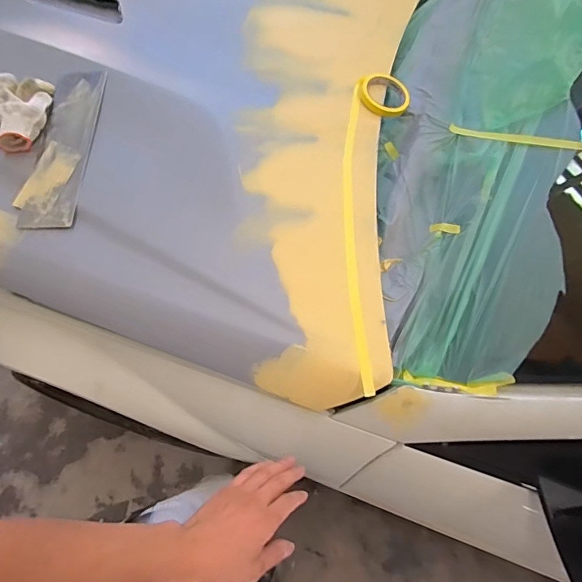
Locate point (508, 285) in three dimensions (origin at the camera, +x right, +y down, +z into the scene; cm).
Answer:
(30.3, -0.8, 57.1)

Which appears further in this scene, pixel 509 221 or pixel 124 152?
pixel 124 152

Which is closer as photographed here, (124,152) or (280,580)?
(124,152)

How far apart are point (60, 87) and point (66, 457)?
107.1cm

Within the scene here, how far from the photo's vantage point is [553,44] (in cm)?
64.5

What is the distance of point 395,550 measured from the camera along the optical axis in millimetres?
1195

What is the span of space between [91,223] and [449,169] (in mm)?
606

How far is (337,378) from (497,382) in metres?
0.207

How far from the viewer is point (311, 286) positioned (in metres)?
0.618

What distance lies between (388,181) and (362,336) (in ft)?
0.973

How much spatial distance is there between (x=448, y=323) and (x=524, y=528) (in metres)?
0.325

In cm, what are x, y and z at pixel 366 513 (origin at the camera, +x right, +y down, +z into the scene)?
(22.7, 66.3, 124.1)

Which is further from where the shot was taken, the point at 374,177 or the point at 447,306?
the point at 374,177

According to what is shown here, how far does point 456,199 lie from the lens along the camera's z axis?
666 mm

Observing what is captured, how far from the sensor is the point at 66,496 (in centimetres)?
126.2

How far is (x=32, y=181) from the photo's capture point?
70.0cm

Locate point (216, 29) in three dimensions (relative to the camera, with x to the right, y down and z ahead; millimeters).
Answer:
(-198, -699, 1105)

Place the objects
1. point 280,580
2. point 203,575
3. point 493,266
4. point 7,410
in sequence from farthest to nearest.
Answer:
point 7,410
point 280,580
point 493,266
point 203,575

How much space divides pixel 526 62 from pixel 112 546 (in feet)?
2.799

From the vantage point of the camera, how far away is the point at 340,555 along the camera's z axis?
3.930ft

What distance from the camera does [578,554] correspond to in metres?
0.494

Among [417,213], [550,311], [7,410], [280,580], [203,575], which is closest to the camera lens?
[203,575]

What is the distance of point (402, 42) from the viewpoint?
0.890m
